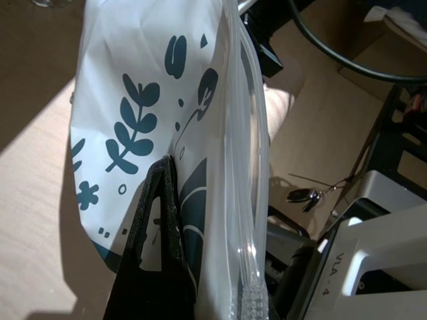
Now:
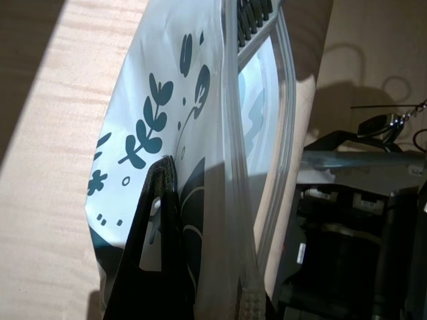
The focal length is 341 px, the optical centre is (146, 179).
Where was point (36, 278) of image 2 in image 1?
[65, 169]
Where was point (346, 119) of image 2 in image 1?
[276, 204]
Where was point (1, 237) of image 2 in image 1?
[48, 133]
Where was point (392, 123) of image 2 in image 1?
[311, 196]
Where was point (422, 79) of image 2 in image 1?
[336, 196]
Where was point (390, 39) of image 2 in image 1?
[323, 158]
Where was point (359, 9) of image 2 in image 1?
[308, 127]
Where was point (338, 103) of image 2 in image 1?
[274, 190]
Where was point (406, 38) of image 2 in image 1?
[333, 162]
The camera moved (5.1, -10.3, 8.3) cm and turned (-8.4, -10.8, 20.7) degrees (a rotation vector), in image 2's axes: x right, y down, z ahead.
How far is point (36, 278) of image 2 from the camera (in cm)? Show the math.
Match in image 1: (65, 169)
Lens distortion: small
Without the rotation = (65, 169) rotated by (8.4, 10.8, -20.7) degrees = (122, 138)
Disparity in y = 138 - 278 = -140 px
Pixels from centre = 138 - 179 = -41 px
Depth = (focal length × move down - pixels from centre × move ahead) / disparity = (341 × (-10.3) - (-41) × 8.3) / (-140) = (-3512.3 - (-340.3)) / (-140) = -3172 / (-140) = 22.7 cm
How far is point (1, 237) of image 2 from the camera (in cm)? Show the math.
Match in image 1: (48, 133)
Lens distortion: small
Without the rotation = (48, 133) rotated by (8.4, 10.8, -20.7) degrees = (94, 111)
Disparity in y = 111 - 237 = -126 px
Pixels from centre = 111 - 179 = -68 px
Depth = (focal length × move down - pixels from centre × move ahead) / disparity = (341 × (-10.3) - (-68) × 8.3) / (-126) = (-3512.3 - (-564.4)) / (-126) = -2947.9 / (-126) = 23.4 cm
